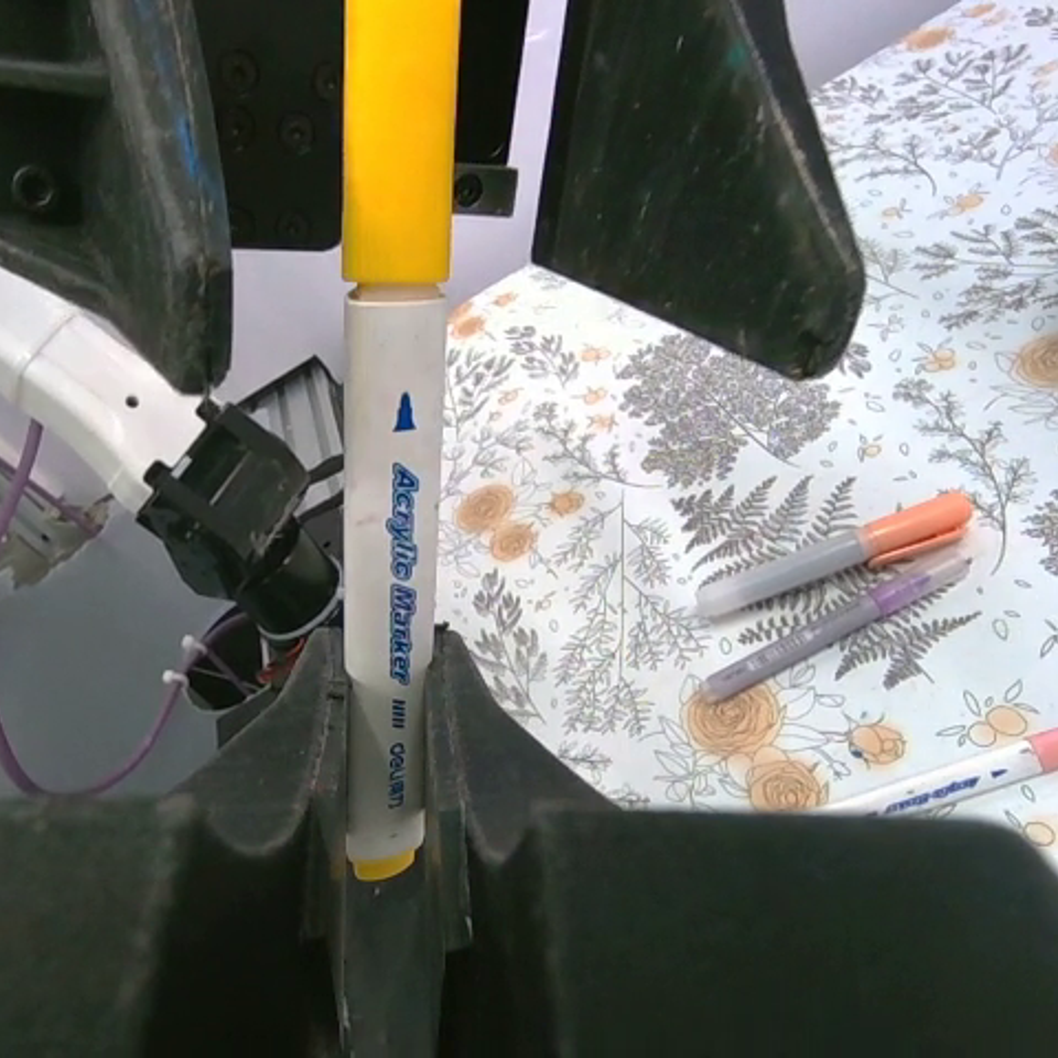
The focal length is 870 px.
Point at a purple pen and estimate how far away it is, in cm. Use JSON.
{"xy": [937, 571], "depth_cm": 35.8}
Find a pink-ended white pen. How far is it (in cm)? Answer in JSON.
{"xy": [1045, 754], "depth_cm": 29.4}
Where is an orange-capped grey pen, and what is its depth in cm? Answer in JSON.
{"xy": [933, 523], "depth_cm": 36.1}
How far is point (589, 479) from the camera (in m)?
0.511
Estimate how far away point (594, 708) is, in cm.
40.6
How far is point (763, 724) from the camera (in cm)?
36.0
